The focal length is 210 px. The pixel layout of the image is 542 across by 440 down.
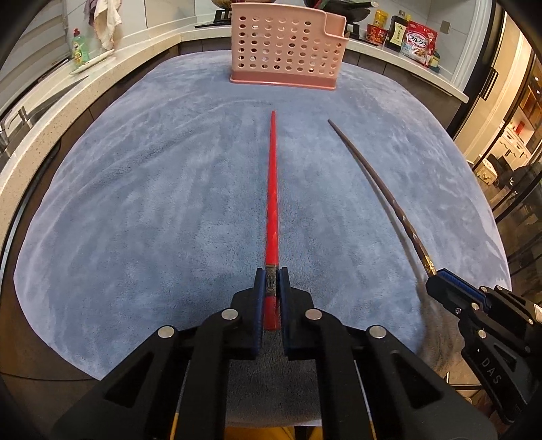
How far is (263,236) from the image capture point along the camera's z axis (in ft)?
0.496

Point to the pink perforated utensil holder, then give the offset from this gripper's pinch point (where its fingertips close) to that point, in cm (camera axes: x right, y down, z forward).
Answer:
(288, 50), offset (2.6, -29.1, 10.9)

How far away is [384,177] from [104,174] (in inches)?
11.95

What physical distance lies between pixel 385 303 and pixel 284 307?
0.096 m

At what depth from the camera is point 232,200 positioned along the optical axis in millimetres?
164

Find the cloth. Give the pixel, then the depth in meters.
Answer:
[152,186], 0.164 meters

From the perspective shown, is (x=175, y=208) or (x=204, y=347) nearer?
(x=204, y=347)

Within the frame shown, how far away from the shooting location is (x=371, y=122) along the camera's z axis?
258 mm

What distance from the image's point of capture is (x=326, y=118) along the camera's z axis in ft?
0.803

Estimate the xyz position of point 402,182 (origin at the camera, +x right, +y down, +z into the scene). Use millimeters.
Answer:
(148, -42, 199)

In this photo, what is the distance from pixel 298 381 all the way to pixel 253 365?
0.100 feet

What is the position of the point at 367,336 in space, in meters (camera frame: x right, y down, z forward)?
(0.035, 0.042, 0.061)

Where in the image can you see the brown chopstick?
(401, 215)

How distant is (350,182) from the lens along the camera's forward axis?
0.188 meters

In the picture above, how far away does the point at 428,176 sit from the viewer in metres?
0.213

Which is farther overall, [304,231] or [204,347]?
[304,231]

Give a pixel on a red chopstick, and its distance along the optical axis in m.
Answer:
(271, 189), 0.167 m

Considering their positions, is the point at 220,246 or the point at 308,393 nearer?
the point at 308,393

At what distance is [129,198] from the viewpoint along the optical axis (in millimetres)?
156

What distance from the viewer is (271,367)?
0.345ft

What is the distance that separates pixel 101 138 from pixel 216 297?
10.49 inches

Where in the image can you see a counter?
[84, 81]

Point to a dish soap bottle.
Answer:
(79,46)
